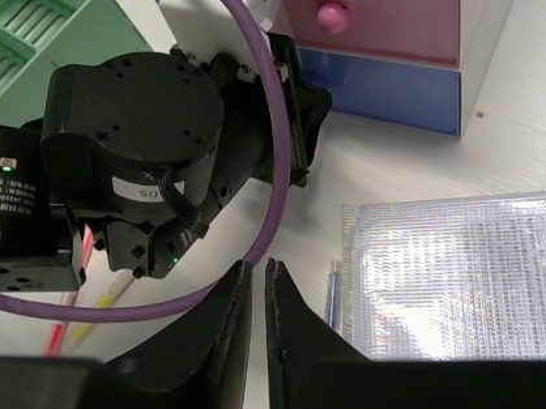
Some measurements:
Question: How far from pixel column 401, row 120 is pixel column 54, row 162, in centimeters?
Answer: Approx. 27.1 cm

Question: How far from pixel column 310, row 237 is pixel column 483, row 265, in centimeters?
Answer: Approx. 12.4 cm

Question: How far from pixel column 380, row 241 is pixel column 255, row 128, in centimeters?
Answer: Approx. 13.0 cm

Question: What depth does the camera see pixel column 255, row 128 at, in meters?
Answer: Approx. 0.296 m

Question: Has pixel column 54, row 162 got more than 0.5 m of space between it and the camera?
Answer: No

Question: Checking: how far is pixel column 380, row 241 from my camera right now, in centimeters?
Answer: Approx. 36.3 cm

